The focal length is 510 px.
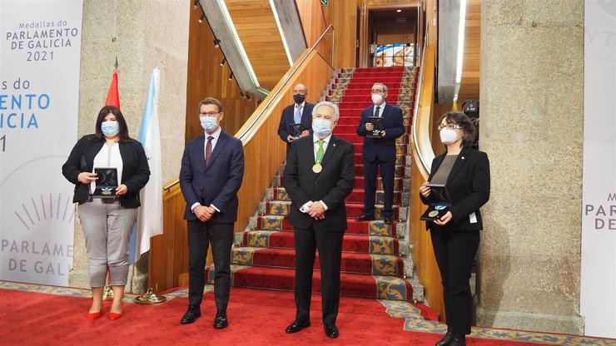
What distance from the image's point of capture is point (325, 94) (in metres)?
8.97

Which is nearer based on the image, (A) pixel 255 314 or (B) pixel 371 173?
(A) pixel 255 314

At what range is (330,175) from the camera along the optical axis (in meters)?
3.09

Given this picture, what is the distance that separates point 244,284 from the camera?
4.39 meters

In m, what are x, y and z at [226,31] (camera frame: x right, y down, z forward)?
(-1.46, -2.55, 9.17)

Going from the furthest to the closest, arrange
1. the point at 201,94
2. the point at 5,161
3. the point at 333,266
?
the point at 201,94 → the point at 5,161 → the point at 333,266

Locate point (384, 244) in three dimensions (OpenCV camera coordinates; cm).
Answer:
(68, 64, 457)

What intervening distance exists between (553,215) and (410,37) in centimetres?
1167

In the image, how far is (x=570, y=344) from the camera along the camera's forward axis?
122 inches

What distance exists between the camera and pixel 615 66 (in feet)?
11.0

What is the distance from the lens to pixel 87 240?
11.3 ft

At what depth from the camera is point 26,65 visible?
4535 mm

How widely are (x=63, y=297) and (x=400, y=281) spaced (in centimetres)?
265

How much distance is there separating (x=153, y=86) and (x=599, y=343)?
11.5 ft

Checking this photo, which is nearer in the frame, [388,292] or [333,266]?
[333,266]

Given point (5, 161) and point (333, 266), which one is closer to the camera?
point (333, 266)

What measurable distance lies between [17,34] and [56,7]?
444 millimetres

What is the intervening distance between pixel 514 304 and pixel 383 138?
2.00 metres

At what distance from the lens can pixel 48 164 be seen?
443 cm

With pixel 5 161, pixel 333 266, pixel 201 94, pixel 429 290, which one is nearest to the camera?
pixel 333 266

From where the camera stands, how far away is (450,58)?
9.27 metres

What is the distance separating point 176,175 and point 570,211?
3217 mm

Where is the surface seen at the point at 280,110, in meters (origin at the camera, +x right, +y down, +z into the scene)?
(-0.35, -0.79, 6.40)
